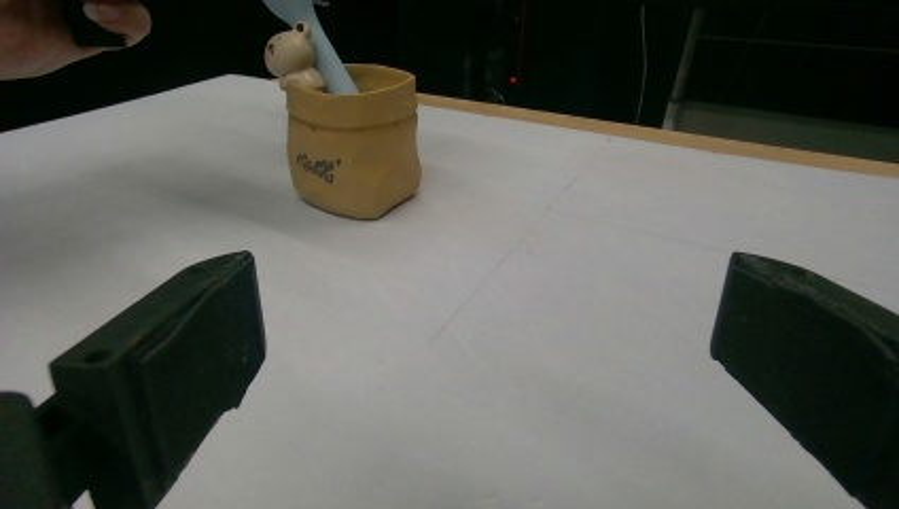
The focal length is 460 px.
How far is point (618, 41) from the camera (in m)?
1.476
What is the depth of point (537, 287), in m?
0.225
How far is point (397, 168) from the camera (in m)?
0.275
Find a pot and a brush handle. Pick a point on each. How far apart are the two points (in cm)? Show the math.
Pot: at (353, 143), depth: about 25.5 cm
Brush handle: at (323, 51), depth: about 26.3 cm
Difference in the image plane: about 5.7 cm
Depth difference = 26.3 - 25.5 = 0.8 cm
Straight-line distance = sqrt(difference in the image plane^2 + depth difference^2) = sqrt(5.7^2 + 0.8^2) = 5.8 cm
